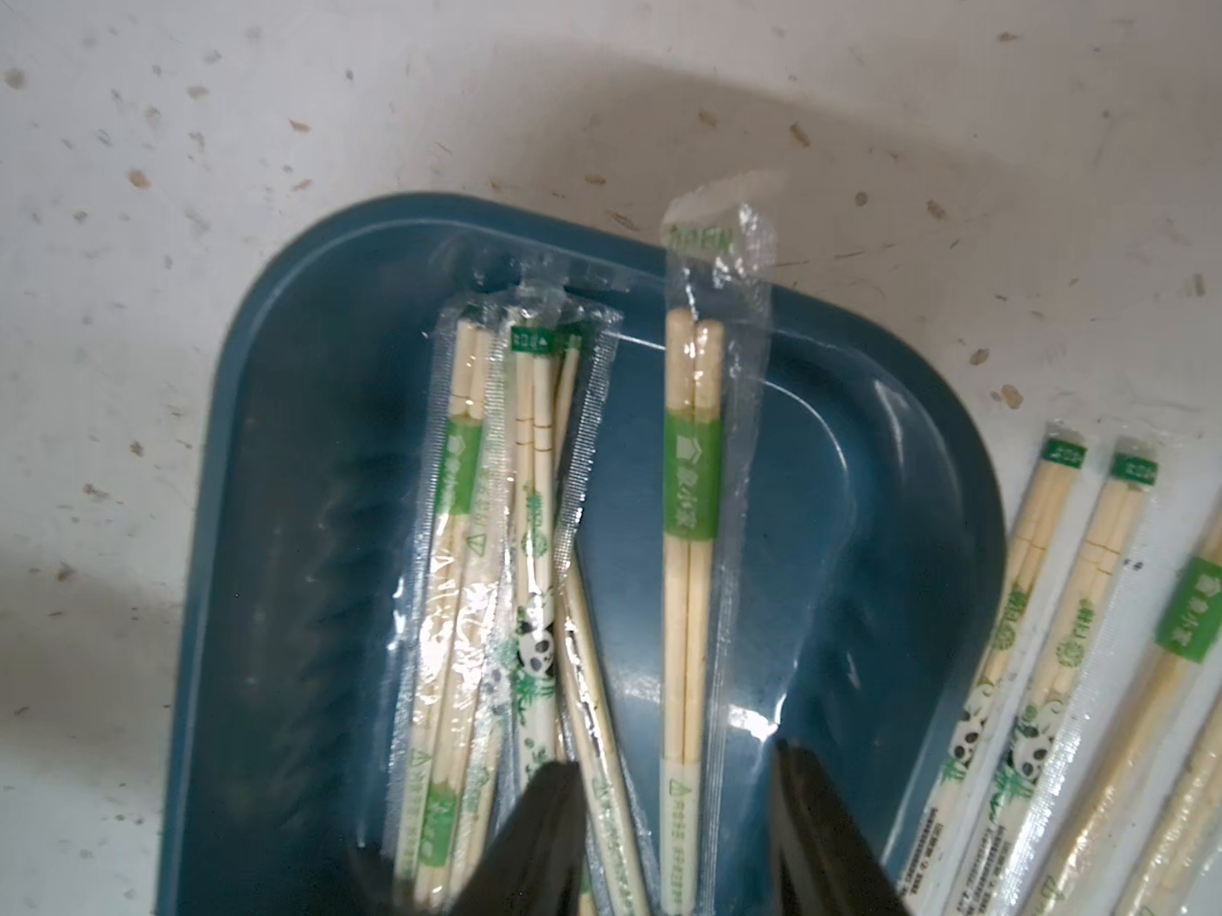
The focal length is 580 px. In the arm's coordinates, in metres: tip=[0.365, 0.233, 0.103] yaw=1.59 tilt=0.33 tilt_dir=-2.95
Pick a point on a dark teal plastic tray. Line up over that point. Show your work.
Dark teal plastic tray: at (875, 534)
Going straight down, the gripper lands at: (684, 624)
Offset right in the picture ≈ 0.053 m
Offset up in the picture ≈ 0.023 m
Picture right, in the arm's axes = (cos(yaw), sin(yaw)) = (cos(1.59), sin(1.59)) = (-0.019, 1.000)
Picture up, in the arm's axes = (-sin(yaw), cos(yaw)) = (-1.000, -0.019)
Move = offset right × picture right + offset up × picture up = 0.053 × (-0.019, 1.000) + 0.023 × (-1.000, -0.019) = (-0.024, 0.053) m
New position = tip + move = (0.365, 0.233) + (-0.024, 0.053) = (0.341, 0.286) m
Distance to move = √((-0.024)² + 0.053²) = 0.058 m
Lined up before the move (within 0.02 m)? 0.058 ≥ 0.02, so no
